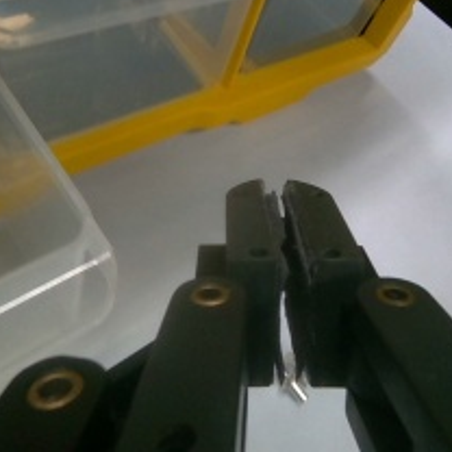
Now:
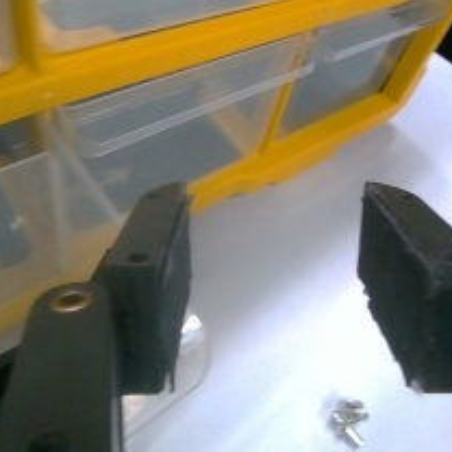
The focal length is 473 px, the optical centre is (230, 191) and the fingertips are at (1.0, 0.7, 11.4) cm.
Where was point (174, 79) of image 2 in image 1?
out of view
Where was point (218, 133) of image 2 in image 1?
[174, 55]
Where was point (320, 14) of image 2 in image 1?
out of view
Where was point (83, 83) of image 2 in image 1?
out of view
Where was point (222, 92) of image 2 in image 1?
out of view
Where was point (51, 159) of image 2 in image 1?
out of view
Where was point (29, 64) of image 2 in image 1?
out of view
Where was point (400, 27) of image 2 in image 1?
out of view
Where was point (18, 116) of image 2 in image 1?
out of view
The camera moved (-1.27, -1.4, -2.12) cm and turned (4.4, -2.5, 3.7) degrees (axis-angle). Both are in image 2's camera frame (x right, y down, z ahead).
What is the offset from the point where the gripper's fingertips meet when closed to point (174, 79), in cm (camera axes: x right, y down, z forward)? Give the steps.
Same point in image 1: out of view, so can't triangulate
Depth ≈ 16.8 cm
Right of the camera = (x − centre x) × depth / focal length = (174 − 230) × 16.8 / 473 = -2.0 cm
Down from the camera = (y − centre y) × depth / focal length = (79 − 191) × 16.8 / 473 = -4.0 cm
Offset = (right, down, depth) − fingertips = (-2.0, -4.0, 16.8) − (1.0, 0.7, 11.4) = (-3.0, -4.7, 5.4) cm
If I closed now, would that point be between the fingertips? no
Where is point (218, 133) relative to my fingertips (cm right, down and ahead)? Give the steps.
Same point in image 1: (174, 55)
Lens distortion: small
Corrected for the turn = (174, 55) rotated by (-4.4, 2.5, -3.7) degrees = (188, 97)
Shift in y = 97 − 133 = -36 px
Pixels from centre = 97 − 191 = -94 px
Depth = (focal length × move down − pixels from centre × move ahead) / shift = (473 × (-1.4) − (-94) × (-2.12)) / (-36) = (-662.2 − 199.28) / (-36) = -861.48 / (-36) = 23.9 cm
Right of the camera = (x − centre x) × depth / focal length = (218 − 230) × 23.9 / 473 = -0.6 cm
Down from the camera = (y − centre y) × depth / focal length = (133 − 191) × 23.9 / 473 = -2.9 cm
Offset = (right, down, depth) − fingertips = (-0.6, -2.9, 23.9) − (1.0, 0.7, 11.4) = (-1.6, -3.6, 12.5) cm
If I closed now, would that point be between the fingertips? no
